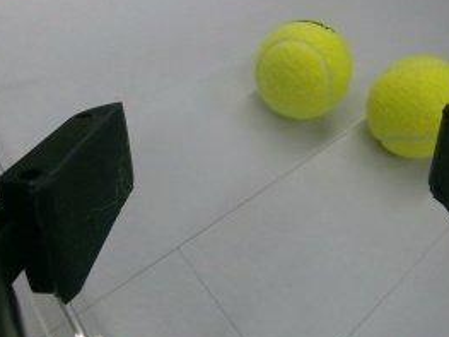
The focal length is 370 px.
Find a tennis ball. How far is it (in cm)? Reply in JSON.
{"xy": [304, 53], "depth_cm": 22.5}
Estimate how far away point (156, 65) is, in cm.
28.6
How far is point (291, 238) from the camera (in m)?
0.216
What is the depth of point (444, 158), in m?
0.095
